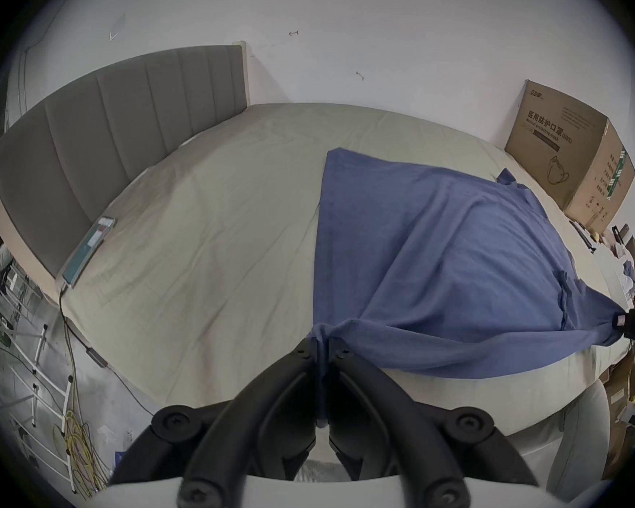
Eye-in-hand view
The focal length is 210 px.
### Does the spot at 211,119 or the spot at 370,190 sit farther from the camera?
The spot at 211,119 is deeper.

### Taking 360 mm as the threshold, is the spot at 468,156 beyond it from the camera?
Yes.

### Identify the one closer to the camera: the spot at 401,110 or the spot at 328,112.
The nearer one is the spot at 328,112.

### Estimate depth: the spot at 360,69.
It's 710 mm away.

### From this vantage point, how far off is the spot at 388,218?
Roughly 277 mm from the viewpoint.

